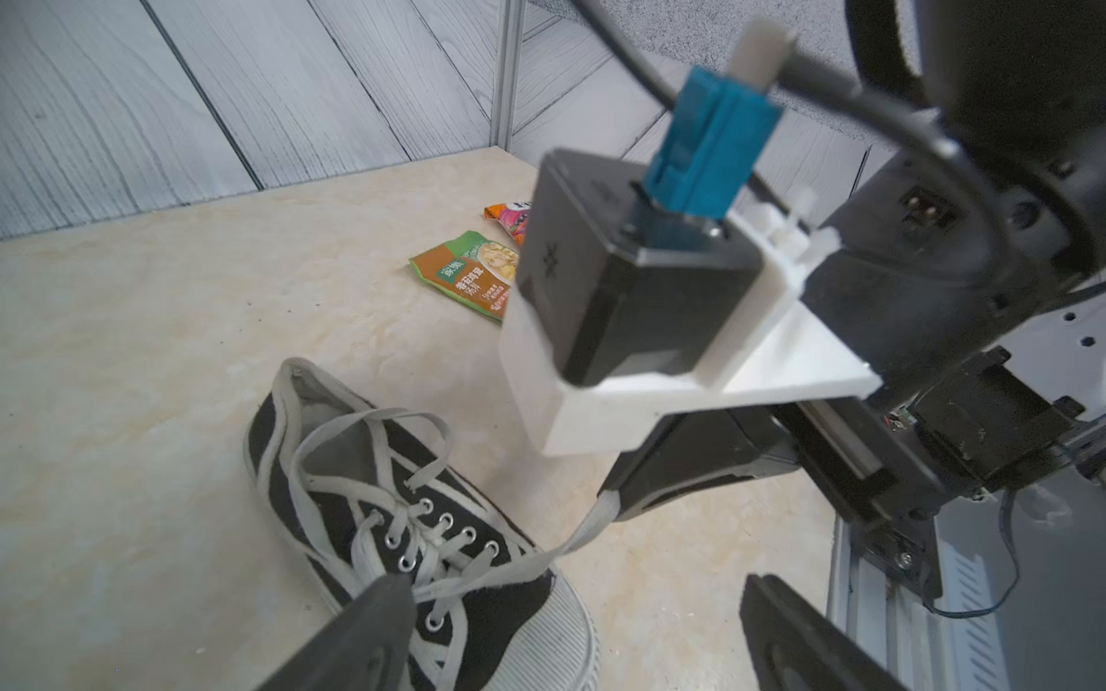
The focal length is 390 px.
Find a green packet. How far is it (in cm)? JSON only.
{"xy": [470, 267], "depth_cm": 42.2}
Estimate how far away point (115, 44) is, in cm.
34.9
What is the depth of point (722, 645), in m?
0.250
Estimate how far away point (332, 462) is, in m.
0.193
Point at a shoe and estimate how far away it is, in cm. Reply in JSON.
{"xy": [374, 509], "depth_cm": 18.7}
